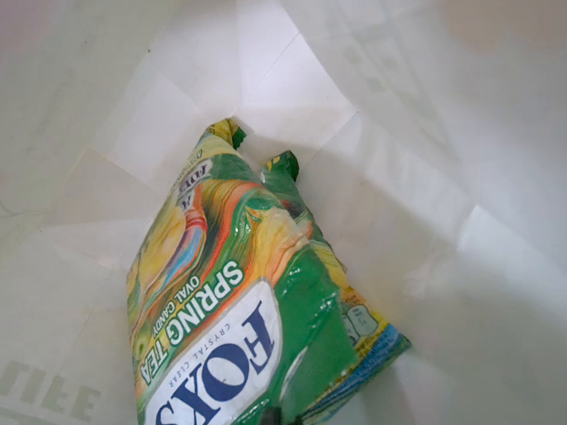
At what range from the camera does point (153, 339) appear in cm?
14.0

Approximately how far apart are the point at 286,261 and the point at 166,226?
0.094 m

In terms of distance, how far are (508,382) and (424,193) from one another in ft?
0.299

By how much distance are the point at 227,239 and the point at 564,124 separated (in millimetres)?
161

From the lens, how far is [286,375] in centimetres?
9.8

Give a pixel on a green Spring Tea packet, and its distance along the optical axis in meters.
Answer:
(209, 325), 0.123 meters

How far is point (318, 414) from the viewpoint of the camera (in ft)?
0.324

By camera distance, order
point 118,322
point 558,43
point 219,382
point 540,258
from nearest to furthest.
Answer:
point 219,382 → point 540,258 → point 558,43 → point 118,322

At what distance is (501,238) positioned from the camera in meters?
0.142

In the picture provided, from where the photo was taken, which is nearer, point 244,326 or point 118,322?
point 244,326

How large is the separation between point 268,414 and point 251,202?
0.273 feet

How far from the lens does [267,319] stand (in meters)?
0.110

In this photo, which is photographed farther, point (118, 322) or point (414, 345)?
point (118, 322)

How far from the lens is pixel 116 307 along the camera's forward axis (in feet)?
0.687

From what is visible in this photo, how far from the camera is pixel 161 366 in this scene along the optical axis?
0.423 ft

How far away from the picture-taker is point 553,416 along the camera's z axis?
114 mm

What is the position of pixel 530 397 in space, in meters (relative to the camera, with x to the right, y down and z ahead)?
(0.105, 0.073, 0.120)

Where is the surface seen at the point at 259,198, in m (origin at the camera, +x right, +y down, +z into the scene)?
(-0.012, -0.005, 0.141)
